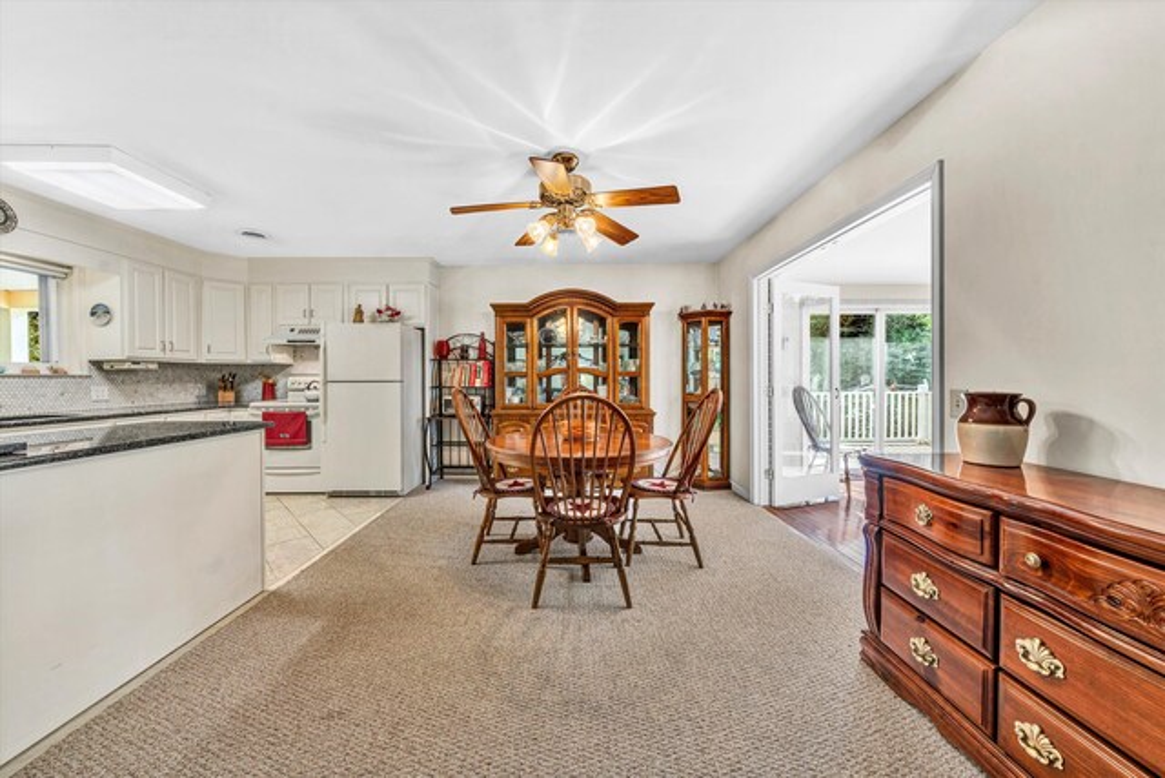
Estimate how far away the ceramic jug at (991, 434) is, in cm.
134.7
